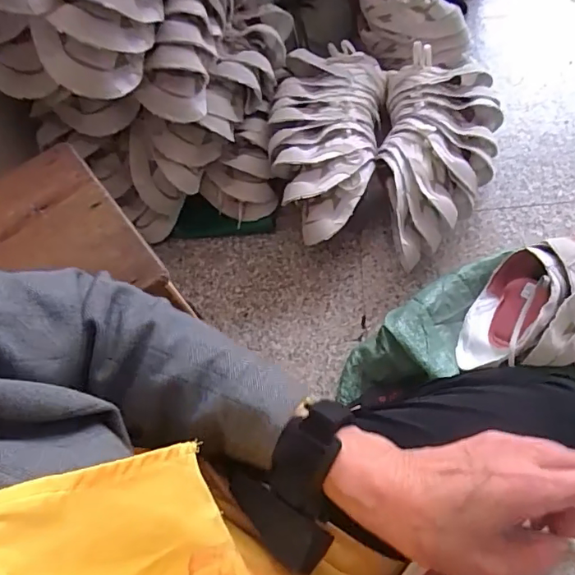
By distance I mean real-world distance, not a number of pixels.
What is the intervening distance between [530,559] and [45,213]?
46.1 cm

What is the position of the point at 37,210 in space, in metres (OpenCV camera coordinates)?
(-0.220, -0.070, 0.483)

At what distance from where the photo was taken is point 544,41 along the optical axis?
97.4 cm

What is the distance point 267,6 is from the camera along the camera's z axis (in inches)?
30.86

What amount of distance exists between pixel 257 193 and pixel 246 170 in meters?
0.042

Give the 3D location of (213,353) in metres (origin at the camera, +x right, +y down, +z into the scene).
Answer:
(-0.042, 0.039, 0.307)

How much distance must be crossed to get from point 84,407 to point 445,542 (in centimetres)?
19.4

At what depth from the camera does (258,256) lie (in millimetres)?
872

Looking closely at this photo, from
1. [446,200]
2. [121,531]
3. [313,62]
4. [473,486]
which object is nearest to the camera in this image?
[121,531]

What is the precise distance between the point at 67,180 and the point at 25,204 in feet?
0.140

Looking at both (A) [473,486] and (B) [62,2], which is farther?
(B) [62,2]

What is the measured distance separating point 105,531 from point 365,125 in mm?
744

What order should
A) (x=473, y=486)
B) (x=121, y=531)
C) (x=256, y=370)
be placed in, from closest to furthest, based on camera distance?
(x=121, y=531), (x=473, y=486), (x=256, y=370)

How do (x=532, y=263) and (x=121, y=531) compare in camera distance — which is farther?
(x=532, y=263)

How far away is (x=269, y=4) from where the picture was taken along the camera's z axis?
780mm

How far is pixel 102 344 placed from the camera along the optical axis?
0.309m

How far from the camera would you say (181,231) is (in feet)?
2.908

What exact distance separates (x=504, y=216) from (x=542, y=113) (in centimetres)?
24.2

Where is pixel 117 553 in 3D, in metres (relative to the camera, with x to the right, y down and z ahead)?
(-0.064, 0.102, 0.207)

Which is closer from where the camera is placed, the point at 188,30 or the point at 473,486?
the point at 473,486

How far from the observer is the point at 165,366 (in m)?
0.302

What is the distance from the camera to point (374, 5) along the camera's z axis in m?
0.829

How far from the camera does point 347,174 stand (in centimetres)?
76.8
